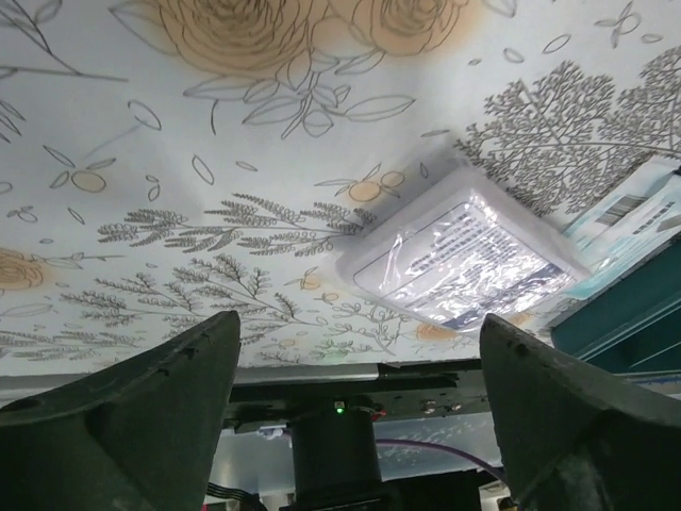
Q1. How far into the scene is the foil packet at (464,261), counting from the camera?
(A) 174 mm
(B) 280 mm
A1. A

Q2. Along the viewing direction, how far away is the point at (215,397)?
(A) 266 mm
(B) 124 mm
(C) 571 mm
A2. B

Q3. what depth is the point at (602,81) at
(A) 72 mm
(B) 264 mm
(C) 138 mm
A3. C

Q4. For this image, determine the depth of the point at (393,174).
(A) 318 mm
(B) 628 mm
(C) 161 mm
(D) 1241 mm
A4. C

